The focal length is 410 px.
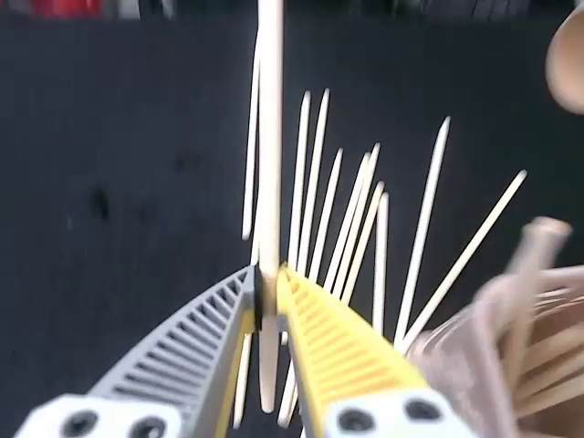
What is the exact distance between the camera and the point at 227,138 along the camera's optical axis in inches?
14.29

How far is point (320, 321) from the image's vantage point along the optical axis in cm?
10.6

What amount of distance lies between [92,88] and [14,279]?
0.19m

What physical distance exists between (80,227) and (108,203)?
2.9cm

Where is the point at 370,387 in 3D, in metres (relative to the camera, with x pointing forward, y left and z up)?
(0.084, -0.018, -0.035)

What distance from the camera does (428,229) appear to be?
312 mm

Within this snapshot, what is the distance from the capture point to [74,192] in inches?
14.08

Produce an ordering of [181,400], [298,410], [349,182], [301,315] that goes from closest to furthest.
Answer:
1. [181,400]
2. [301,315]
3. [298,410]
4. [349,182]

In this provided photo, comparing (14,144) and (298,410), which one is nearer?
(298,410)

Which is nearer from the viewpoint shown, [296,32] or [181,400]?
[181,400]

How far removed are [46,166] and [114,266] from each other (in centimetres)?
12.4

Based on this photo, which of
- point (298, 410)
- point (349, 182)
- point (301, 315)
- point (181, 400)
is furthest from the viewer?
point (349, 182)

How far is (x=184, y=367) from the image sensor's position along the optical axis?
0.291ft

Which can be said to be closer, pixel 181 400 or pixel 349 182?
pixel 181 400

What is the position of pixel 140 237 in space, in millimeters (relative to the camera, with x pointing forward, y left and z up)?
(334, 114, -19)

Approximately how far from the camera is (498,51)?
36.8 centimetres

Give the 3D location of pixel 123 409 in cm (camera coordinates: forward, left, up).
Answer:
(7.3, 2.8, -3.4)

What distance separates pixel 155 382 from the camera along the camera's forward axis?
0.276 feet

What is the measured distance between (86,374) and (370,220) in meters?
0.23

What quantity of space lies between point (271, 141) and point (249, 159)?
23.6cm

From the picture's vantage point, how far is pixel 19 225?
350mm

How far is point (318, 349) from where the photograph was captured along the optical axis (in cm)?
9.6

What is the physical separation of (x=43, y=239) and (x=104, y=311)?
0.287 ft
